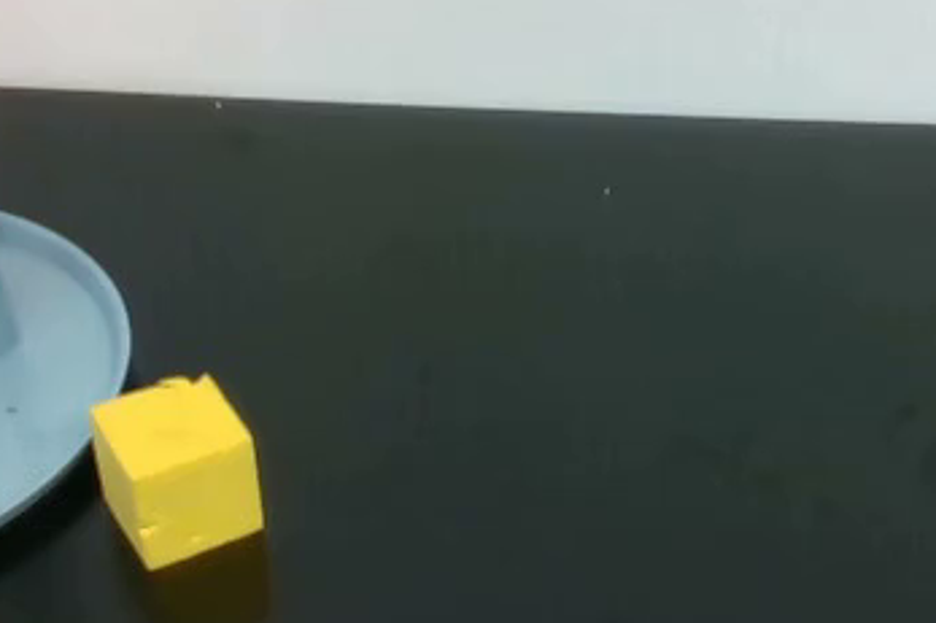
**the yellow cube, width
In centimetres, please. Digits only.**
3.8

**Camera-to-yellow cube range? In centimetres, please. Digits only.**
36.8

